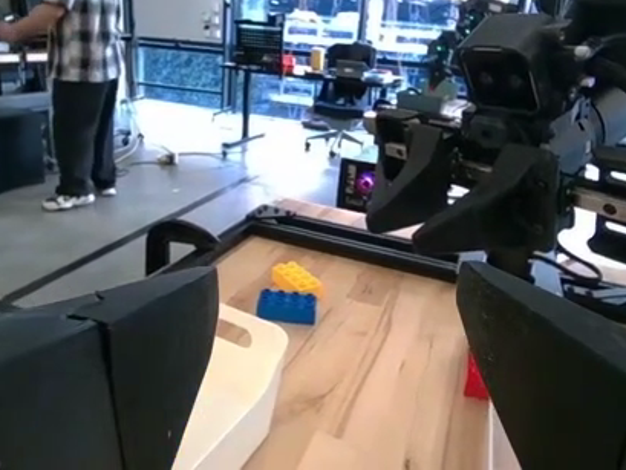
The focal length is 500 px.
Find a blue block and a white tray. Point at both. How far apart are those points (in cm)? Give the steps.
Blue block: at (283, 306), depth ≈ 54.4 cm
White tray: at (227, 385), depth ≈ 40.9 cm
Gap across the image ≈ 5.7 cm
Depth gap = 54.4 - 40.9 = 13.5 cm
Straight-line distance = √(gap across the image² + depth gap²) = √(5.7² + 13.5²) = 14.7 cm
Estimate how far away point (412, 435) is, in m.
0.401
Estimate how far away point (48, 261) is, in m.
2.411
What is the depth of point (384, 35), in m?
4.270
